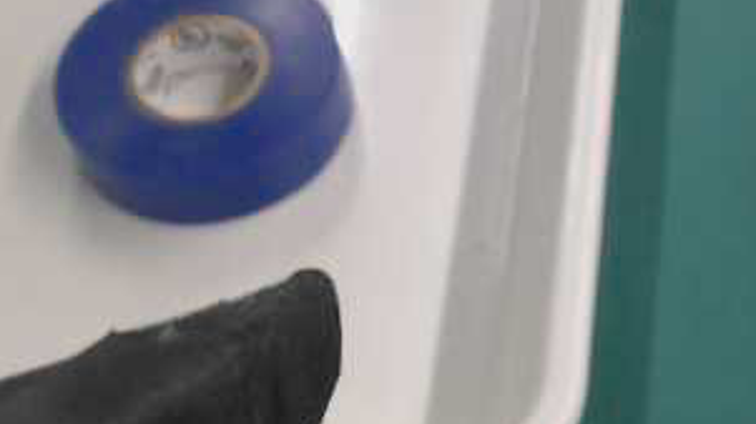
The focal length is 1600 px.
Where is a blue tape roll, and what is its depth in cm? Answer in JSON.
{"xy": [204, 94], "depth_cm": 42.9}
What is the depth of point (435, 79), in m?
0.442
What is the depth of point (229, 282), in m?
0.407
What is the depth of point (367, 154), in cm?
42.8
